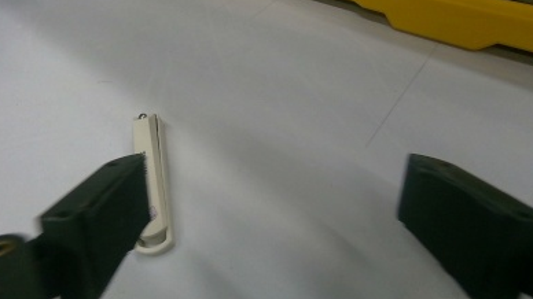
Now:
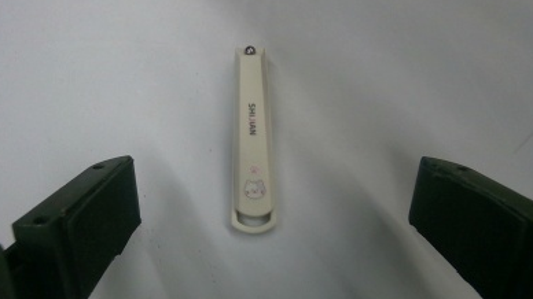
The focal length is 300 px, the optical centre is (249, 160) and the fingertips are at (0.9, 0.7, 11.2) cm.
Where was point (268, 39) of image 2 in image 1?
[165, 110]
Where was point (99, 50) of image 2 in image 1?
[34, 142]
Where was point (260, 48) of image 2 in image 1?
[150, 113]
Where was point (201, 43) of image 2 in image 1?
[113, 122]
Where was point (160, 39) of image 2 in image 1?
[82, 125]
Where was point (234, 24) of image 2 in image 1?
[138, 105]
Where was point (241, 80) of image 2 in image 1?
[135, 137]
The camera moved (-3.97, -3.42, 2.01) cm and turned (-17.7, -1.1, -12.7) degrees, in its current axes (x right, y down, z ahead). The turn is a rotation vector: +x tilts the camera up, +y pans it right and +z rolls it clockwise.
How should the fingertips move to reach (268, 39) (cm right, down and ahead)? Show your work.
In image 1: (165, 110)
Lens distortion: small
Without the rotation = (165, 110) rotated by (17.7, 1.1, 12.7) degrees = (187, -12)
Disparity in x = 187 − 268 = -81 px
Pixels from centre = 187 − 249 = -62 px
Depth = (focal length × move right − pixels from centre × move ahead) / disparity = (300 × (-3.97) − (-62) × 2.01) / (-81) = (-1191 − (-124.62)) / (-81) = -1066.38 / (-81) = 13.2 cm
Right of the camera = (x − centre x) × depth / focal length = (268 − 249) × 13.2 / 300 = 0.8 cm
Down from the camera = (y − centre y) × depth / focal length = (39 − 160) × 13.2 / 300 = -5.3 cm
From the fingertips = (right, down, depth) − fingertips = (0.8, -5.3, 13.2) − (0.9, 0.7, 11.2) = (-0.1, -6.0, 2.0) cm
Between the fingers? no
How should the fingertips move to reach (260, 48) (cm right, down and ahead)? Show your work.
In image 1: (150, 113)
Lens distortion: small
Without the rotation = (150, 113) rotated by (17.7, 1.1, 12.7) degrees = (170, -12)
Disparity in x = 170 − 260 = -90 px
Pixels from centre = 170 − 249 = -79 px
Depth = (focal length × move right − pixels from centre × move ahead) / disparity = (300 × (-3.97) − (-79) × 2.01) / (-90) = (-1191 − (-158.79)) / (-90) = -1032.21 / (-90) = 11.5 cm
Right of the camera = (x − centre x) × depth / focal length = (260 − 249) × 11.5 / 300 = 0.4 cm
Down from the camera = (y − centre y) × depth / focal length = (48 − 160) × 11.5 / 300 = -4.3 cm
From the fingertips = (right, down, depth) − fingertips = (0.4, -4.3, 11.5) − (0.9, 0.7, 11.2) = (-0.5, -5.0, 0.3) cm
Between the fingers? no
